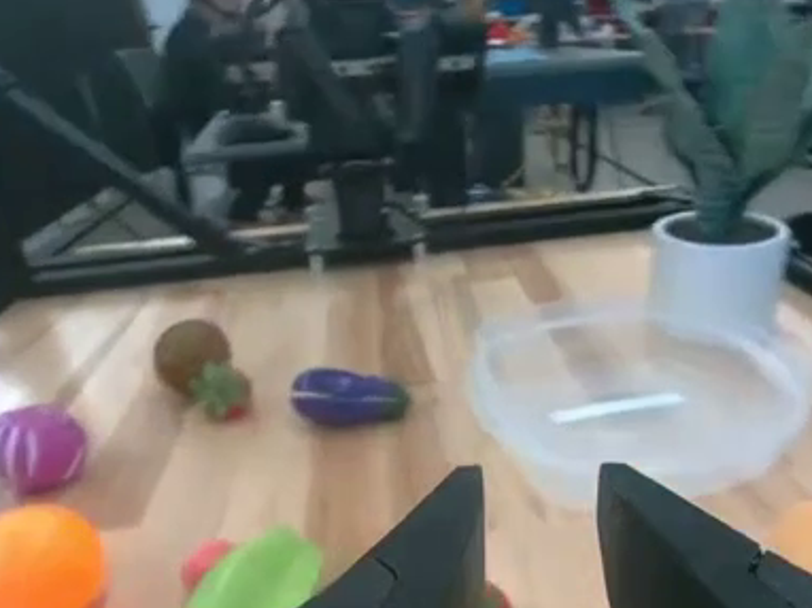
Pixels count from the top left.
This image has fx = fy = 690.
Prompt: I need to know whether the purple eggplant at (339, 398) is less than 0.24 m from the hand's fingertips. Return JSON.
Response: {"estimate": false}

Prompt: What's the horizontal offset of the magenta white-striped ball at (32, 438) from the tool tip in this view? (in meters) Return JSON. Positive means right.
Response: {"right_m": -0.253}

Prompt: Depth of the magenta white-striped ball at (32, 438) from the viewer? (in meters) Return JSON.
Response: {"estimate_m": 0.372}

